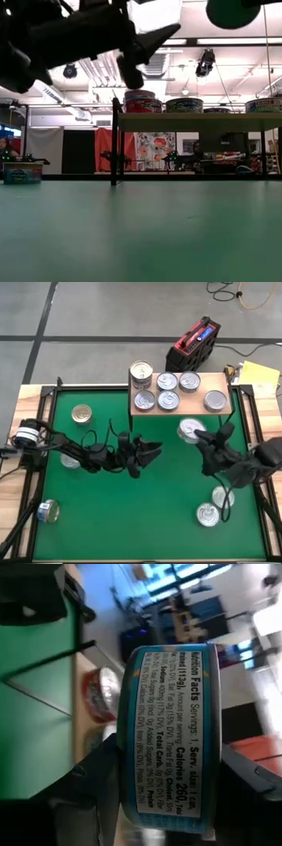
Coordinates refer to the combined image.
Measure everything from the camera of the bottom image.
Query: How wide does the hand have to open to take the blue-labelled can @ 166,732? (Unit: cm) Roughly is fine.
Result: about 3 cm
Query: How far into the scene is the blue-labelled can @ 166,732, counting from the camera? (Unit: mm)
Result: about 82 mm
